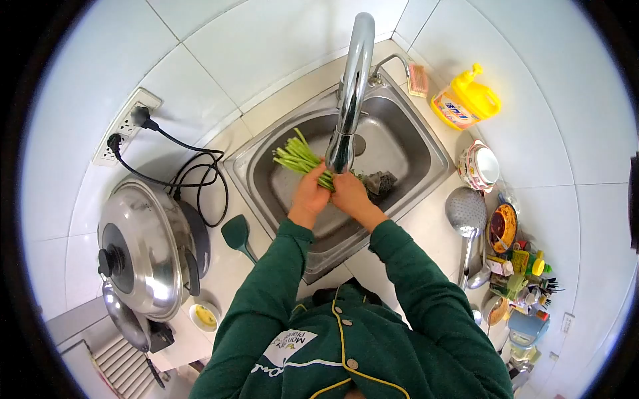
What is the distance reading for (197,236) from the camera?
480mm

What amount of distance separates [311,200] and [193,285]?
0.298 metres

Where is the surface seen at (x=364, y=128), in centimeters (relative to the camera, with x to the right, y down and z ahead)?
(10.6, -27.1, 70.1)

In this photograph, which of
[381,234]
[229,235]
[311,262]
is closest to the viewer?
[381,234]

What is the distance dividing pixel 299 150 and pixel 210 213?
32.3 centimetres

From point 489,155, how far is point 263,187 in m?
0.726

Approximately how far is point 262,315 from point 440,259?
1.890ft

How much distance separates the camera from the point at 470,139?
21.75 inches

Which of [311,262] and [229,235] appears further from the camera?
[311,262]

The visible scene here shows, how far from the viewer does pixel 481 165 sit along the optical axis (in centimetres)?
46.9

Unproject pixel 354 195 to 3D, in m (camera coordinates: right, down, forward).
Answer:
(0.040, -0.015, 0.404)

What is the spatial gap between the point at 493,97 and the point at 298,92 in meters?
0.534

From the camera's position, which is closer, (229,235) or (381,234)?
(381,234)

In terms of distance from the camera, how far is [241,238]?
0.492 meters

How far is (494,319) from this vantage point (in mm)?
546

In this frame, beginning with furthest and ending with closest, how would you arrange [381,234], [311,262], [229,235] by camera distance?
[311,262] → [229,235] → [381,234]

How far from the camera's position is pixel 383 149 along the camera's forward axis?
71.9cm

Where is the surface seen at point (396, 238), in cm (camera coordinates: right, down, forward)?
(10.6, 6.1, 34.0)

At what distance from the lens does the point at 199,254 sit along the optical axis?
1.551 ft

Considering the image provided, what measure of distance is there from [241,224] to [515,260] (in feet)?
2.895

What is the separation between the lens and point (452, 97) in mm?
436

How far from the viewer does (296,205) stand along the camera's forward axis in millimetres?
392
